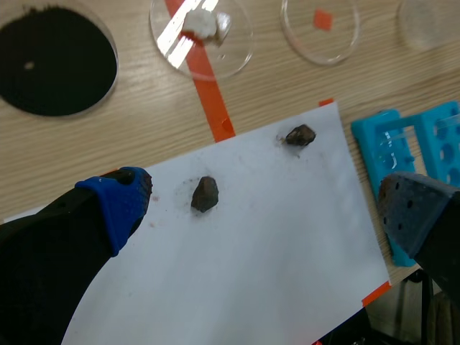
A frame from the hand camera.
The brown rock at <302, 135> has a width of 0.021 m.
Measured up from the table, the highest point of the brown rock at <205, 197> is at 0.019 m.
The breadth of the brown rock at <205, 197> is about 0.020 m.
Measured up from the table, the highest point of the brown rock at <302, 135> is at 0.019 m.
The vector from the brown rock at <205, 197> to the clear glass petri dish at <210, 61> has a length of 0.119 m.
